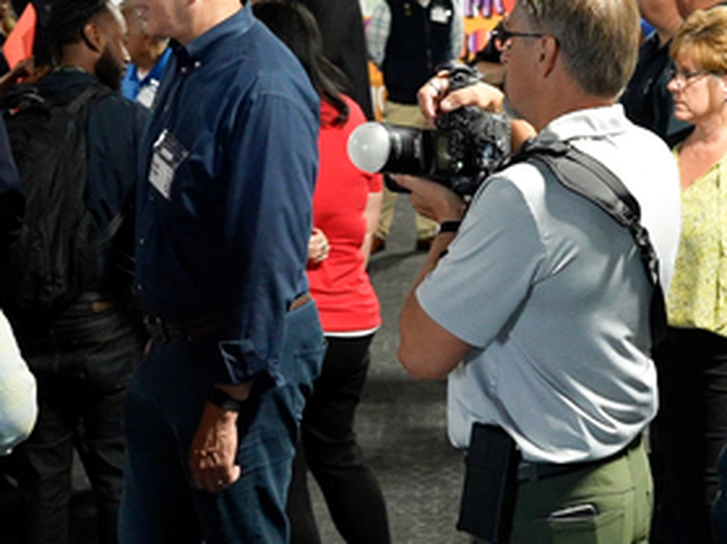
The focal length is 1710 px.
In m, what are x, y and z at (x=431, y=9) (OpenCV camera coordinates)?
(0.41, -1.57, 10.16)

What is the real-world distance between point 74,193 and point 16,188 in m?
0.31

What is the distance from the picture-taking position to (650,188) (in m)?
2.43

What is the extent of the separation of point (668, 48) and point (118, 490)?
166 cm

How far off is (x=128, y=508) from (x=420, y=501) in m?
2.18

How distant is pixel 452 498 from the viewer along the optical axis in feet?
17.0

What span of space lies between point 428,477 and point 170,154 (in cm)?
268

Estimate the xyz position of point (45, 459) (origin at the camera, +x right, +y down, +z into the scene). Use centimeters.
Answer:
(-69, 41, 382)

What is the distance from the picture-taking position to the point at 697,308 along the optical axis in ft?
12.0

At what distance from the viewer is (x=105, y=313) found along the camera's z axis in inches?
152

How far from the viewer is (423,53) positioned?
1020 centimetres

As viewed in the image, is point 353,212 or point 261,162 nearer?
point 261,162

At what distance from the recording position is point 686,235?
3.68 m

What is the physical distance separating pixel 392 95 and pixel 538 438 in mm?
8065

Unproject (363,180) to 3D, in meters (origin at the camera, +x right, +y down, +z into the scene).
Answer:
(0.00, -0.21, 4.02)

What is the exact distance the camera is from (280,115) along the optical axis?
2839 mm

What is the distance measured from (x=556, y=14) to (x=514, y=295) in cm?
39

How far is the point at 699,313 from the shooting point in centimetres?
366

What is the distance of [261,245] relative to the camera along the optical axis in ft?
9.25
